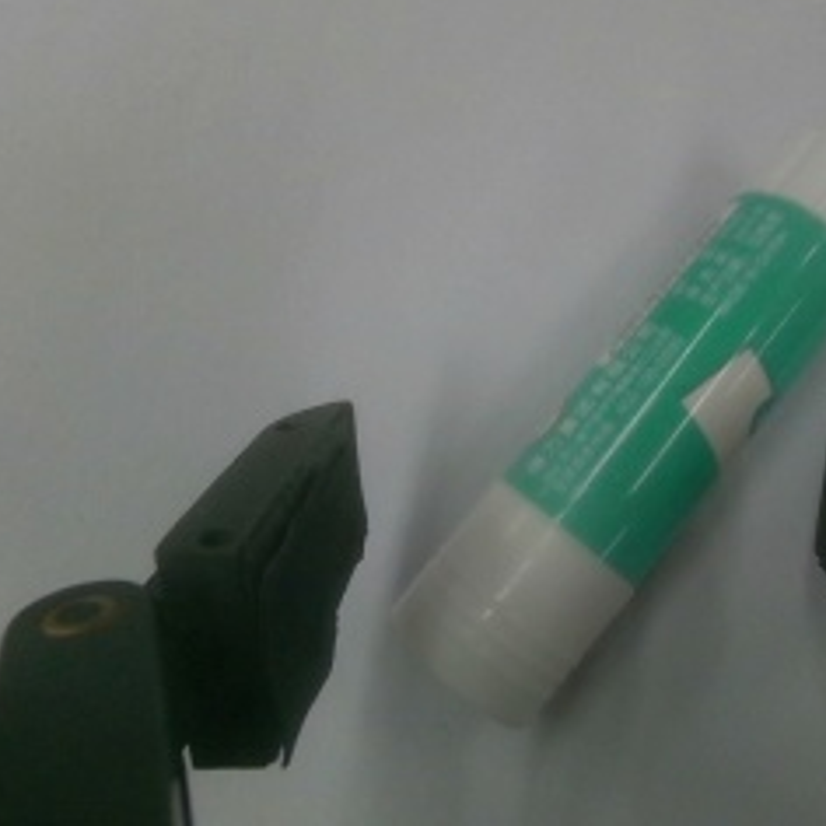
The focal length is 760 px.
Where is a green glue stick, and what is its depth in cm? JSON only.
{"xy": [516, 596], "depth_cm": 10.3}
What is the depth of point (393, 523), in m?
0.131
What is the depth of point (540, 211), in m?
0.138
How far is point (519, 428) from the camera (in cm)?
13.2
